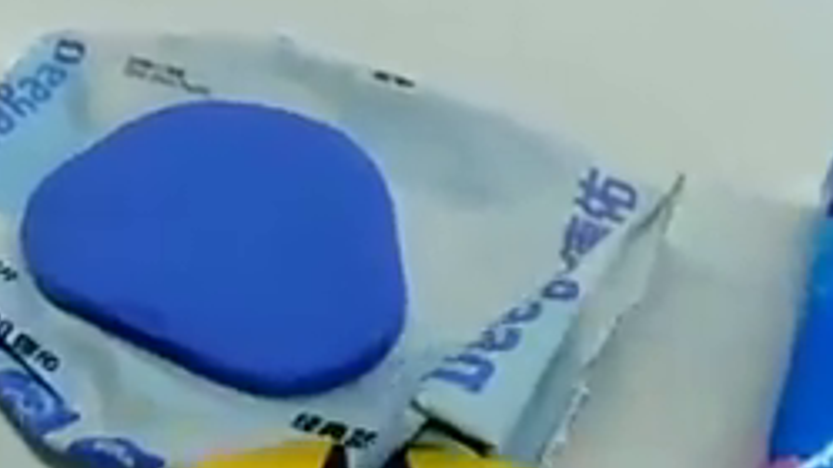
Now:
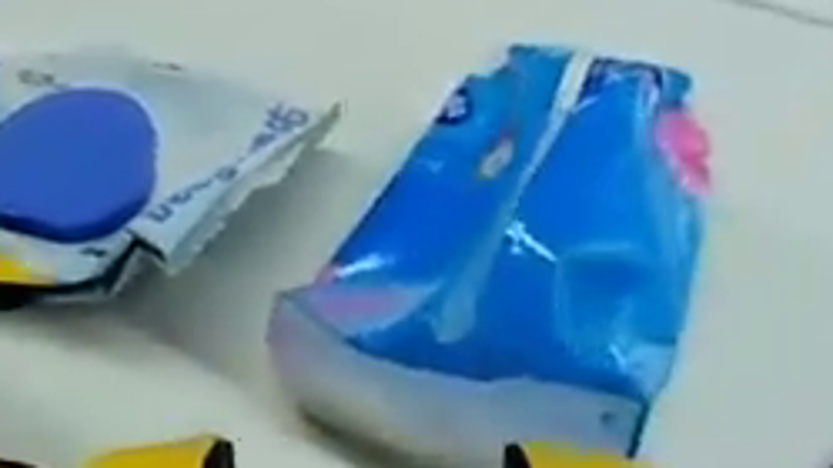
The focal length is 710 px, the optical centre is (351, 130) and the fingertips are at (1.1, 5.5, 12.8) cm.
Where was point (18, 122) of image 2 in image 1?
[133, 140]
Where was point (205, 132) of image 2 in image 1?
[477, 194]
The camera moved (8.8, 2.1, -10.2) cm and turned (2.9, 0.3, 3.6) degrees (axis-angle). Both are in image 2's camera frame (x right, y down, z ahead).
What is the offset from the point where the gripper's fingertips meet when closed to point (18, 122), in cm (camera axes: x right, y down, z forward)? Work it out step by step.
Same point in image 1: (133, 140)
Lens distortion: too large to triangulate
Depth by eye ≈ 30.0 cm
Right of the camera ≈ -15.3 cm
Down from the camera ≈ -0.4 cm
Offset = (right, down, depth) − fingertips = (-15.3, -0.4, 30.0) − (1.1, 5.5, 12.8) = (-16.4, -5.9, 17.2) cm
Between the fingers? no
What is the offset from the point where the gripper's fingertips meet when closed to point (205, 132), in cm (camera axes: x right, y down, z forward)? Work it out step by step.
Same point in image 1: (477, 194)
Lens distortion: small
With the camera's turn undone = (477, 194) rotated by (-2.9, -0.3, -3.6) degrees = (479, 222)
Disparity in x = 479 − 205 = 274 px
Pixels from centre = 479 − 351 = 128 px
Depth = (focal length × move right − pixels from centre × move ahead) / disparity = (710 × 8.8 − 128 × (-10.2)) / 274 = (6248 − (-1305.6)) / 274 = 7553.6 / 274 = 27.6 cm
Right of the camera = (x − centre x) × depth / focal length = (205 − 351) × 27.6 / 710 = -5.7 cm
Down from the camera = (y − centre y) × depth / focal length = (132 − 130) × 27.6 / 710 = 0.1 cm
Offset = (right, down, depth) − fingertips = (-5.7, 0.1, 27.6) − (1.1, 5.5, 12.8) = (-6.8, -5.4, 14.8) cm
Between the fingers? no
